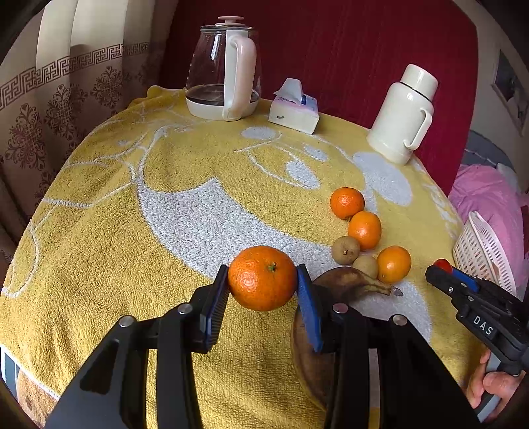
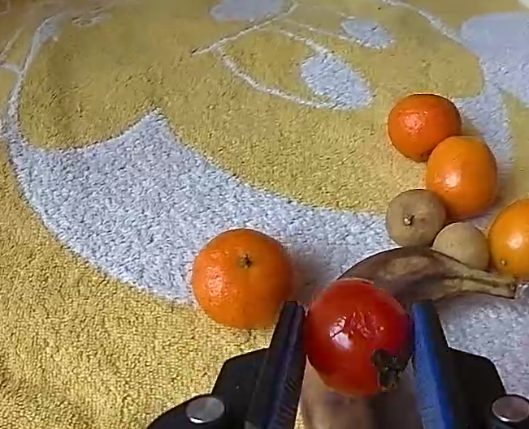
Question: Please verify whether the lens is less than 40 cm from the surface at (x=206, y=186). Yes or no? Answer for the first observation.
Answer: yes

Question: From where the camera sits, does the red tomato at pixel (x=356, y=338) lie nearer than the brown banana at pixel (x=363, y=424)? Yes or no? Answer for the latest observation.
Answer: yes

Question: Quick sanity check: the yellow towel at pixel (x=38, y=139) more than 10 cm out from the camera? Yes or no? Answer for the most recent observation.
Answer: yes

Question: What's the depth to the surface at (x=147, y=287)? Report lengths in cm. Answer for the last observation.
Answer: 21.0 cm

